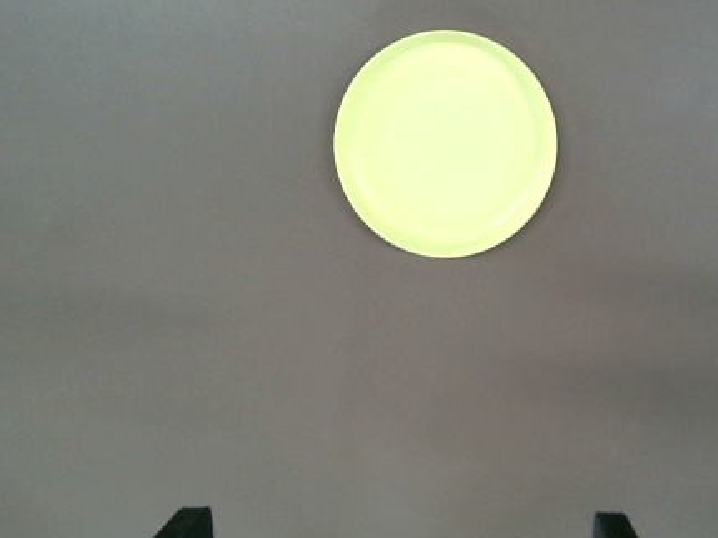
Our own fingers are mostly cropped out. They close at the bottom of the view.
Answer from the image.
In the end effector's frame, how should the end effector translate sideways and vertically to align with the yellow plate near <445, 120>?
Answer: It's 0.9 cm to the right and 16.0 cm up.
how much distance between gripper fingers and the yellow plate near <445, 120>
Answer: 43.0 cm away.
